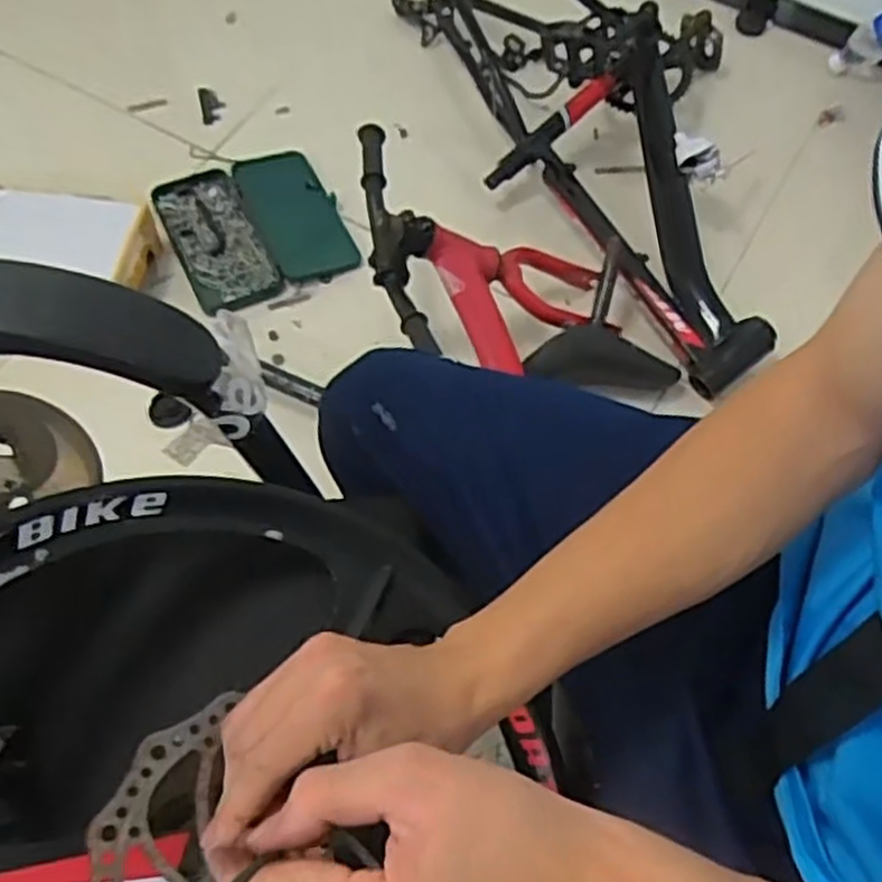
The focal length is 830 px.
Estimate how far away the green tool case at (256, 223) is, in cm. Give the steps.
Opposite edges: (176, 258), (336, 203)
True size ~ 24.9 cm
Size in pixels = sqrt((336 - 176)**2 + (258 - 203)**2) = 169 px
Depth = focal length * true size / size in pixels = 830 * 24.9 / 169 = 122.3 cm
